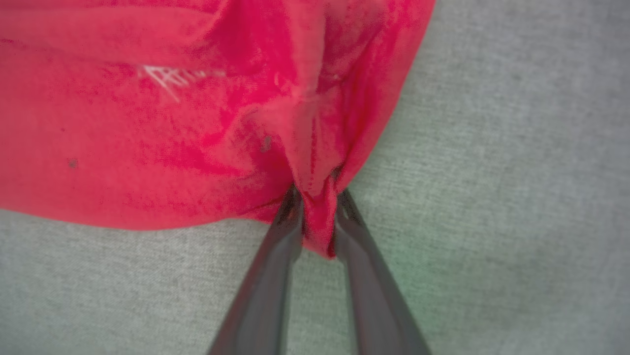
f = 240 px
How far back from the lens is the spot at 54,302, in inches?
4.2
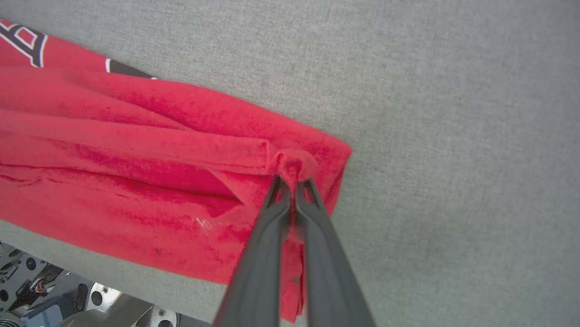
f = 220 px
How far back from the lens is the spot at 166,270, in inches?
6.5
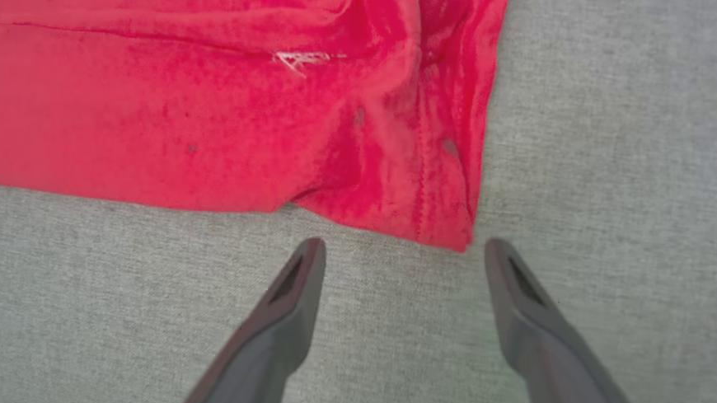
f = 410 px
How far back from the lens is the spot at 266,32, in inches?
5.9
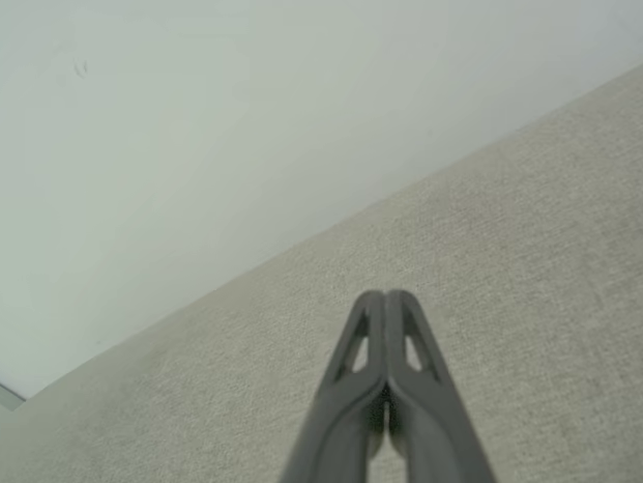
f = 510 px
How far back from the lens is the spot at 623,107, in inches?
12.8
